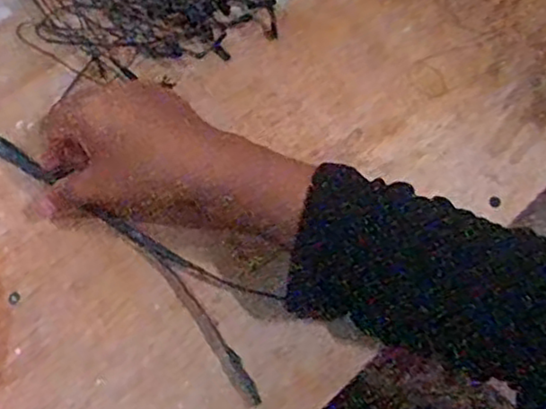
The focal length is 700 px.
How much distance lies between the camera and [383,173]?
473 mm

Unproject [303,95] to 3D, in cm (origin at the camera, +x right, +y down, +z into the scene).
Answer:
(2.1, -7.8, 49.7)

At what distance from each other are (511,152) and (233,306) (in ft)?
0.710

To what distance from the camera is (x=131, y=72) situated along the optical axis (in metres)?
0.487

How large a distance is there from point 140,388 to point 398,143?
0.765ft

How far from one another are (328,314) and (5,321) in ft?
0.641

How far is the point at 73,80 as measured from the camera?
1.577 feet

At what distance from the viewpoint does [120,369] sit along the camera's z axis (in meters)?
0.410

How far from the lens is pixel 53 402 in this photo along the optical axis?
0.400m

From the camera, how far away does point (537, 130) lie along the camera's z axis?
0.491m

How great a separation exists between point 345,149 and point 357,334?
12.8cm

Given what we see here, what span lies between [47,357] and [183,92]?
0.198m

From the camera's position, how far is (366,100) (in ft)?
1.621

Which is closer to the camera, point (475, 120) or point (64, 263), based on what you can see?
point (64, 263)

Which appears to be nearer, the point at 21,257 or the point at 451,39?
the point at 21,257

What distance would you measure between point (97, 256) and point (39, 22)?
0.187 m

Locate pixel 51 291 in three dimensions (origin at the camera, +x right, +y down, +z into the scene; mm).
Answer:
(-137, 54, 427)

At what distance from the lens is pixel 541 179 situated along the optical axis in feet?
1.556

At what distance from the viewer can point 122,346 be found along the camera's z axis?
1.365 feet

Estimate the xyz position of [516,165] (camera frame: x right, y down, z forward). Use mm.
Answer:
(163, -27, 480)
